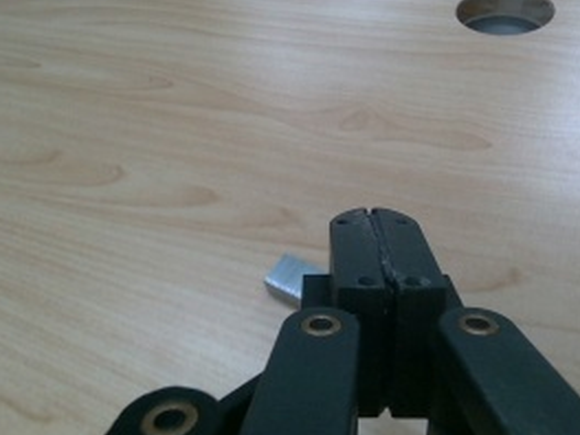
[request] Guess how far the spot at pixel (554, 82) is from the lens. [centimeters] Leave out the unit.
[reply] 20.1
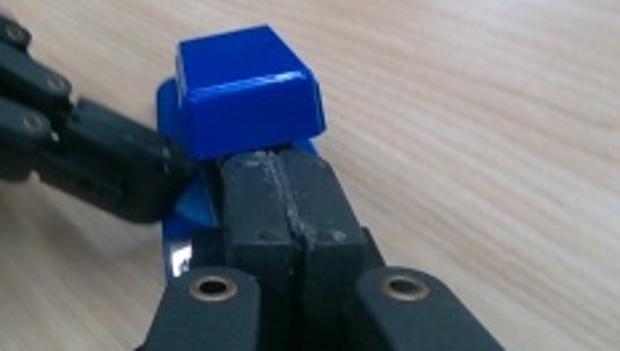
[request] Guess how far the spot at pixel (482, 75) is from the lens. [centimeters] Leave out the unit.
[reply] 23.8
